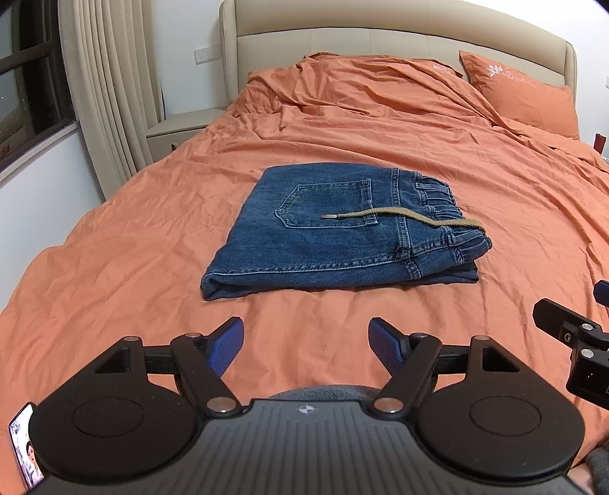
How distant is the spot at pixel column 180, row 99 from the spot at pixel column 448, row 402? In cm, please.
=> Around 181.5 cm.
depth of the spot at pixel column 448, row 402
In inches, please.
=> Around 2.2 in.
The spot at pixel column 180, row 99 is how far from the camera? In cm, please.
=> Around 138.4 cm.
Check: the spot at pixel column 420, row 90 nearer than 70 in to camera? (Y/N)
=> Y.
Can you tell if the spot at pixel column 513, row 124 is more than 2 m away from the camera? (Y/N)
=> N.
